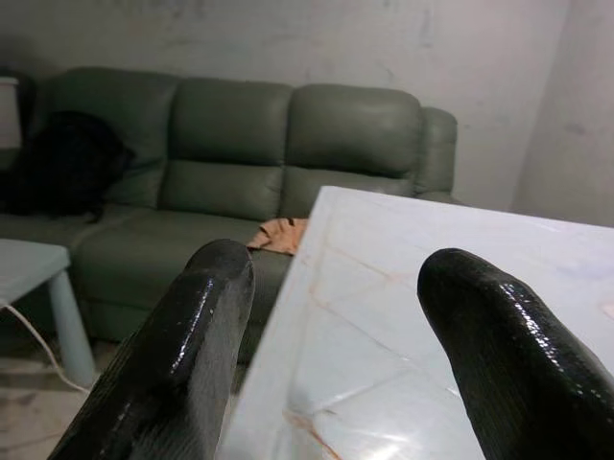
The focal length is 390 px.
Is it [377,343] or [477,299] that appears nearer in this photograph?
[477,299]

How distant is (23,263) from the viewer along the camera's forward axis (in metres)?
0.925

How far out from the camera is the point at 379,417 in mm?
274

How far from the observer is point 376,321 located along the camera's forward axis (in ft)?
1.265

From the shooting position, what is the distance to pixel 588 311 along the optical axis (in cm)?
44.6

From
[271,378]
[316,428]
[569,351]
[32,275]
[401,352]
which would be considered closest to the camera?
[569,351]

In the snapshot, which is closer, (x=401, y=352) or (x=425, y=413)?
(x=425, y=413)

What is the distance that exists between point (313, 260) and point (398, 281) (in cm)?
11.0

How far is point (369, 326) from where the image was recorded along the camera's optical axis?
0.377 m

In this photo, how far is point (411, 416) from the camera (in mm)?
277

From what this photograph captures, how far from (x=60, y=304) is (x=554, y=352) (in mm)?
1219

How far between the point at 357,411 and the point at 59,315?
1054mm

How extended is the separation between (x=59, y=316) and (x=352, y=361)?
1025 mm

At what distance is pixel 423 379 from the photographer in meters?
0.314

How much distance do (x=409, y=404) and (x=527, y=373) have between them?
0.252 metres

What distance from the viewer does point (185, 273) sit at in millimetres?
81

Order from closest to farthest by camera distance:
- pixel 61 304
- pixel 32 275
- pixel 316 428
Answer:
pixel 316 428 < pixel 32 275 < pixel 61 304

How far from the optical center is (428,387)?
1.001ft

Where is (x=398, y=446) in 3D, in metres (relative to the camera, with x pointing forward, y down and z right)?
(0.253, 0.139, 0.056)

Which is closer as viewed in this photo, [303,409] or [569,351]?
[569,351]

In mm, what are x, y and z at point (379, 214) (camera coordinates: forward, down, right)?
(765, -34, 132)

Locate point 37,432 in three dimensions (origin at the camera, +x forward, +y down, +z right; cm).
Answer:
(99.2, 51.0, -69.6)

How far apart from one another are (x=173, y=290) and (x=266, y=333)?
0.290 metres
